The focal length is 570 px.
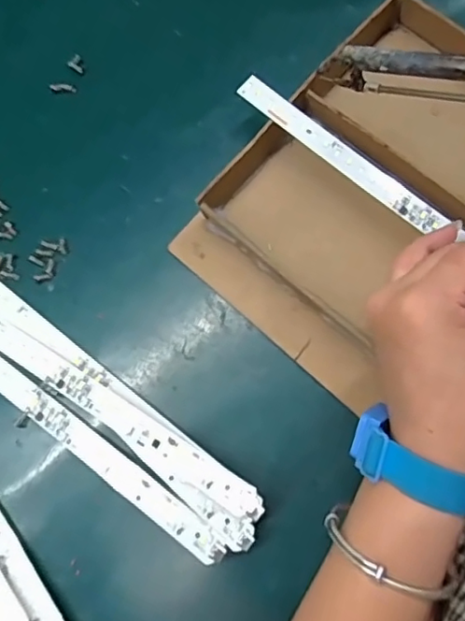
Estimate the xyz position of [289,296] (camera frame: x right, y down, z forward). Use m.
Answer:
(0.040, -0.012, 0.390)

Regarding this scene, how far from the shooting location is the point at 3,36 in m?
0.458

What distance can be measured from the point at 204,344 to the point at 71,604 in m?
0.168

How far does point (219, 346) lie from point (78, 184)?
16.4 centimetres

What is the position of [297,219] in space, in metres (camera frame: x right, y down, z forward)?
(0.046, -0.066, 0.394)

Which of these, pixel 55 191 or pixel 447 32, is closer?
pixel 447 32

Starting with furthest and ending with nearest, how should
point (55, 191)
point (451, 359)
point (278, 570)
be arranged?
point (55, 191), point (278, 570), point (451, 359)

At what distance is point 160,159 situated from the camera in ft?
1.389

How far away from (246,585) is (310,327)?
0.514 feet

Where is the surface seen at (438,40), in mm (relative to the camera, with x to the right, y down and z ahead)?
(156, -204, 393)

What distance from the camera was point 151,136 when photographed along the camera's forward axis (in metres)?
0.427

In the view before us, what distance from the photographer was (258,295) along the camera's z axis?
393 mm

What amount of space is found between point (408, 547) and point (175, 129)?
0.315 m

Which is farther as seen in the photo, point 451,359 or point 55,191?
point 55,191

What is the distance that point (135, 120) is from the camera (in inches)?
16.98

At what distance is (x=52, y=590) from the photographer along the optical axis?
1.251 feet

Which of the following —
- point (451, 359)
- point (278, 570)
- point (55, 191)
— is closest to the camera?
point (451, 359)

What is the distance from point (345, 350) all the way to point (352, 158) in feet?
0.418

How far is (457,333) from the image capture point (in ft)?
0.804

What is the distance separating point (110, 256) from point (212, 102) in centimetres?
14.0

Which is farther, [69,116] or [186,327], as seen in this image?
[69,116]

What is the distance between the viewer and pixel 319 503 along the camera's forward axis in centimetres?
37.3

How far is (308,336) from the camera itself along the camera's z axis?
384 mm
